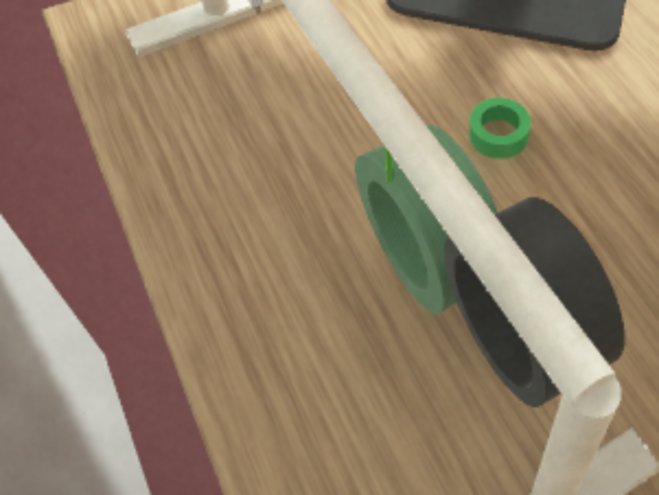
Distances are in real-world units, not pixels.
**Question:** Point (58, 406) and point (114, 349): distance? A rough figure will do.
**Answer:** 43 cm.

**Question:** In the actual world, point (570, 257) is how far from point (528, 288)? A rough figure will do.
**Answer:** 4 cm.

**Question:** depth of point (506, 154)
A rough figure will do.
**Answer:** 66 cm.

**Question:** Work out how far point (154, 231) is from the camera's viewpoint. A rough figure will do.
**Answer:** 66 cm.

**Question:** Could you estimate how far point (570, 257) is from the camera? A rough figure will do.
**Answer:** 39 cm.

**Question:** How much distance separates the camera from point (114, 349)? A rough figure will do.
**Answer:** 133 cm.

